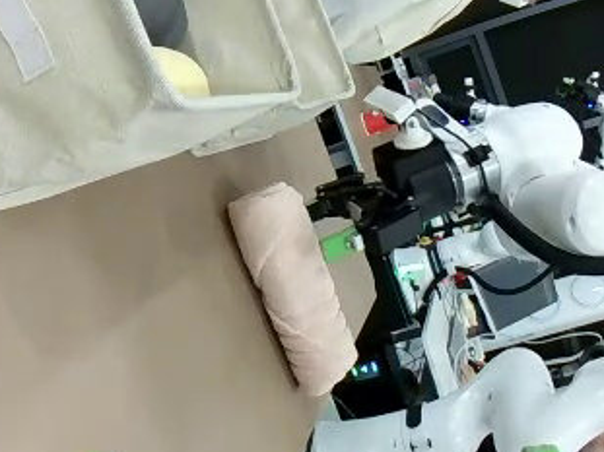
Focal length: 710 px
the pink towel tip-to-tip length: 0.21 m
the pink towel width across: 0.08 m
